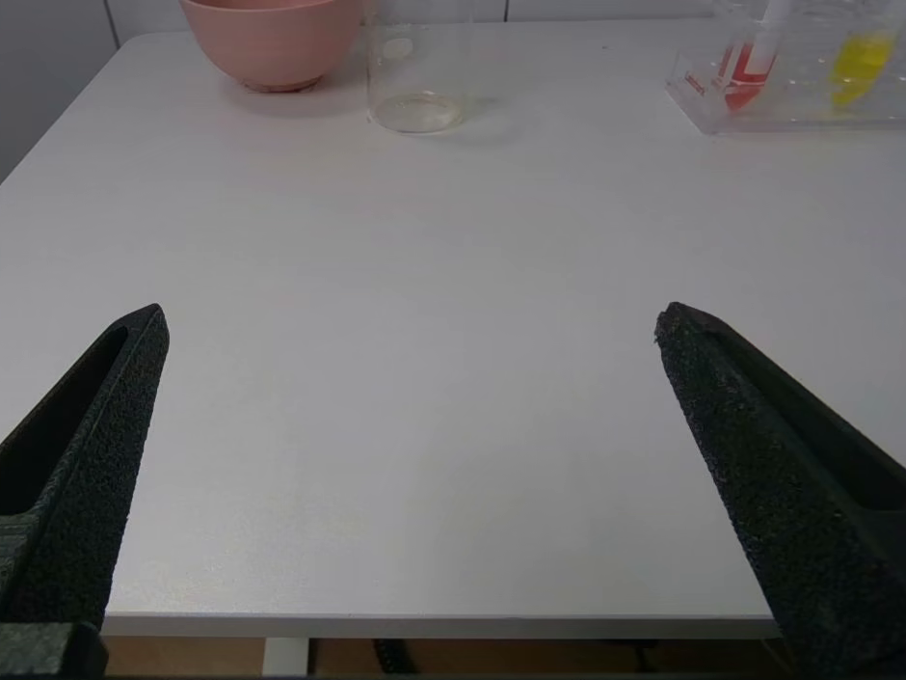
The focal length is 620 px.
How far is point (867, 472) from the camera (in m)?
0.078
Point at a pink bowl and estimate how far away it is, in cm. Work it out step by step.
Location: (275, 41)
Edges: (199, 45), (350, 45)
Size in the image = 350 - 199 = 151 px
True size ≈ 11.7 cm
Depth = focal length · true size / size in the image = 620 · 11.7 / 151 = 48.0 cm
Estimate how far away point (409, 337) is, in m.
0.302
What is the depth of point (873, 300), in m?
0.309
